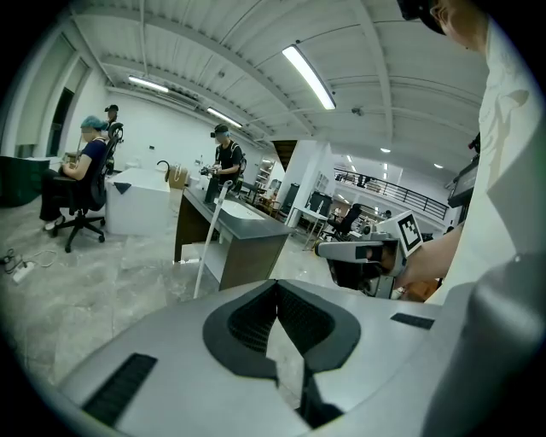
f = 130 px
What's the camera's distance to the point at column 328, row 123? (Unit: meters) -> 2.4
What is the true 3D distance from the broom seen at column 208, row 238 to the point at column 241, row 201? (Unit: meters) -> 0.7
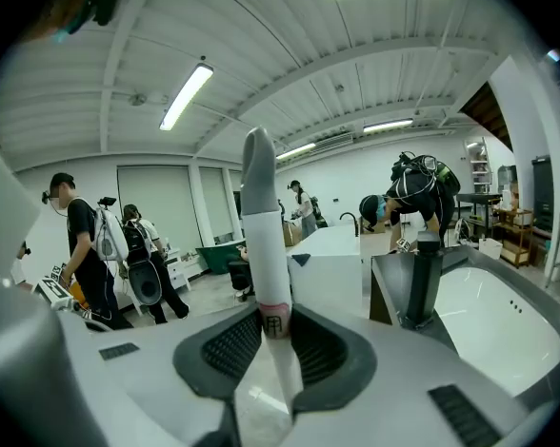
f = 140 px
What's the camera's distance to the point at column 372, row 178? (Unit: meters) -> 3.7
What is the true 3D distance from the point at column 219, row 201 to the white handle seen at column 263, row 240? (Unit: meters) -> 4.0
